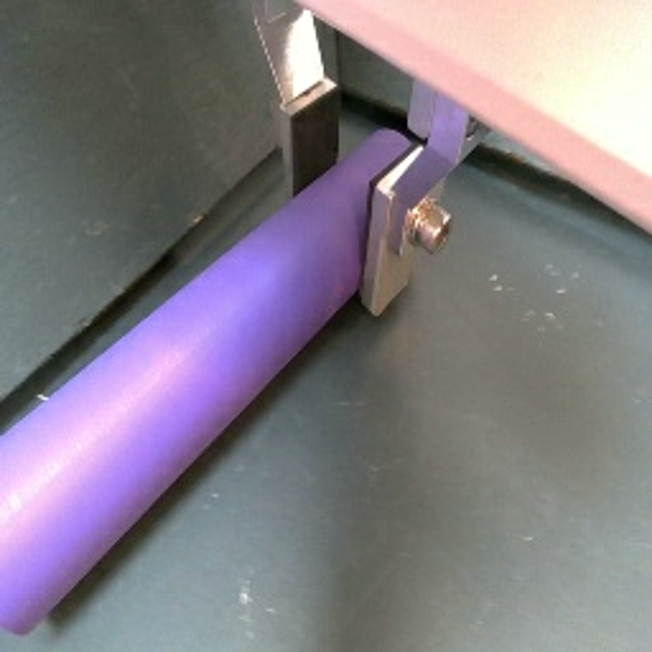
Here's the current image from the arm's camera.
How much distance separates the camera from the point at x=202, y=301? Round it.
The point at x=202, y=301 sits about 0.12 meters away.

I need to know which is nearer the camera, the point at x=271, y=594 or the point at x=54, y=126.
The point at x=271, y=594 is the nearer one.

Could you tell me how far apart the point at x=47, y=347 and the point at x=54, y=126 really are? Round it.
Roughly 0.06 meters.

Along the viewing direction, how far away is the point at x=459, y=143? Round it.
I'd say 0.12 meters.

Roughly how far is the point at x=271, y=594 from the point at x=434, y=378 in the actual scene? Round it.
Roughly 0.07 meters in a straight line.

